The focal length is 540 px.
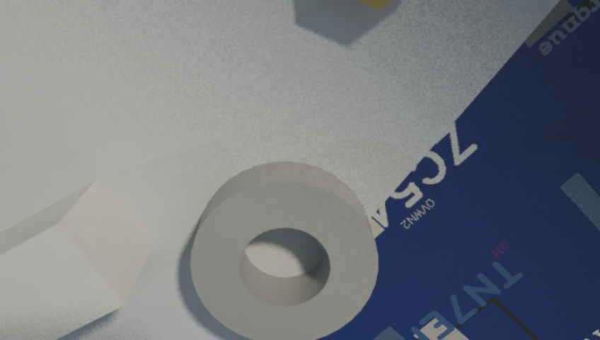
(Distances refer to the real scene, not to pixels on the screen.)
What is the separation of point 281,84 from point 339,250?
0.198ft

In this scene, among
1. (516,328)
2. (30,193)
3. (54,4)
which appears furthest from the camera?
(516,328)

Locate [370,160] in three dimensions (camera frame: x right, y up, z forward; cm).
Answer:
(2.5, 0.3, 19.4)

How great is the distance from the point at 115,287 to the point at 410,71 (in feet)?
0.40

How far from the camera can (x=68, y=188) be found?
19.6 cm

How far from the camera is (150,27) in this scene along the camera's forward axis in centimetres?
17.5

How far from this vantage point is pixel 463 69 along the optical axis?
0.18 metres

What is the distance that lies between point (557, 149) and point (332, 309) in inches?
3.95

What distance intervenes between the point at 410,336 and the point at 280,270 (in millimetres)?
63

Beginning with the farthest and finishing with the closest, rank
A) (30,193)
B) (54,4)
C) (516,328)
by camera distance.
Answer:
(516,328) → (30,193) → (54,4)

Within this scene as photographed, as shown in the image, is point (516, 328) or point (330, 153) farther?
point (516, 328)

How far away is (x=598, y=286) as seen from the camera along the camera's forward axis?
0.712 feet

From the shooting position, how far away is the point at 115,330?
219 millimetres

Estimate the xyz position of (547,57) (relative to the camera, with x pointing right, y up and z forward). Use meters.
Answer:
(0.084, 0.038, 0.182)

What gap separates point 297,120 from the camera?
0.19 meters

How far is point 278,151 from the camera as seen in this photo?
192 millimetres

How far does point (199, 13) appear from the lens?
6.85 inches

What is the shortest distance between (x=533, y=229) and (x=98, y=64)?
0.17m

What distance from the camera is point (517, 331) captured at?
0.23 meters

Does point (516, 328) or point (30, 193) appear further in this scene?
point (516, 328)

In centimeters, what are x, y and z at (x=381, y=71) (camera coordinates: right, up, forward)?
(2.7, 3.3, 18.2)

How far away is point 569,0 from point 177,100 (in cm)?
13.4

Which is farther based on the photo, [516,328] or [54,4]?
[516,328]
